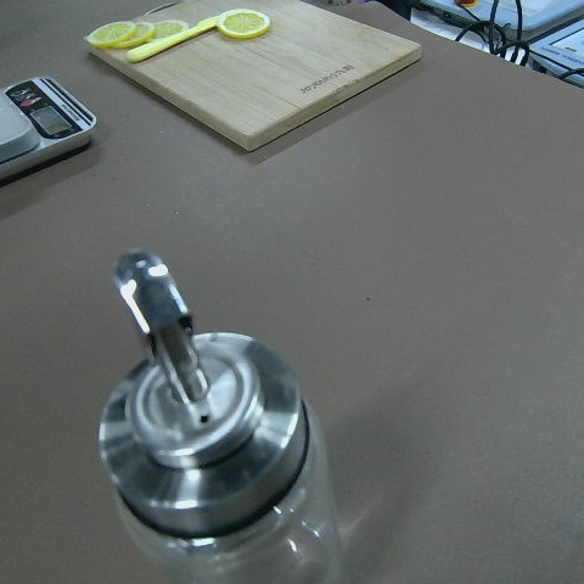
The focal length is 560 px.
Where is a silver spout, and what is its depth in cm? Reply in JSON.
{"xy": [145, 282], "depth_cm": 11.8}
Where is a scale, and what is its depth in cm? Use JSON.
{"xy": [21, 127], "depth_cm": 49.4}
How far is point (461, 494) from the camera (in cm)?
29.1
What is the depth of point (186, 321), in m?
0.12
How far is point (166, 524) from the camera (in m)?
0.14
